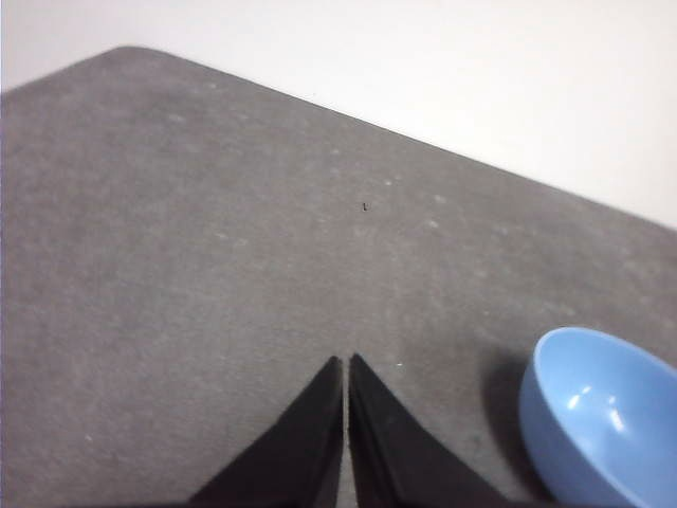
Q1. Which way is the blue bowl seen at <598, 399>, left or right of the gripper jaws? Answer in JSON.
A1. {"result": "right"}

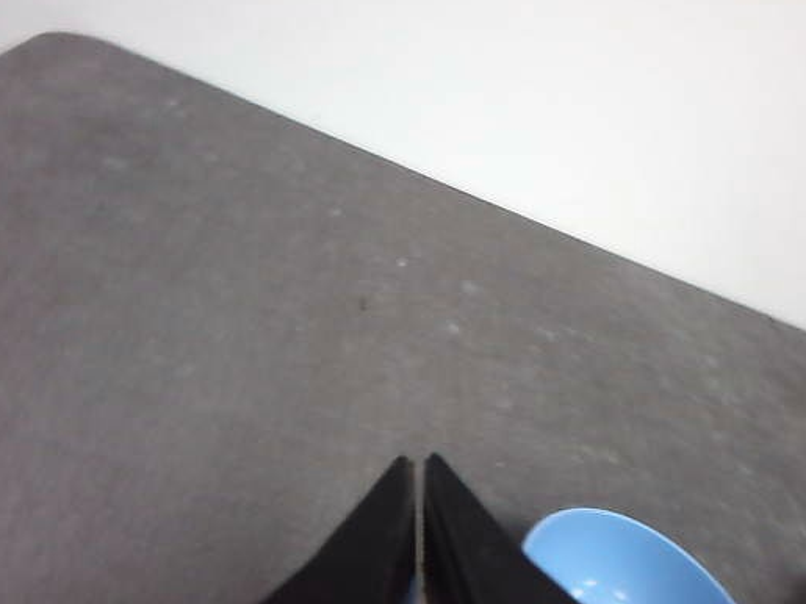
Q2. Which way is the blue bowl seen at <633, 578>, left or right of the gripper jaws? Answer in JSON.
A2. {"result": "right"}

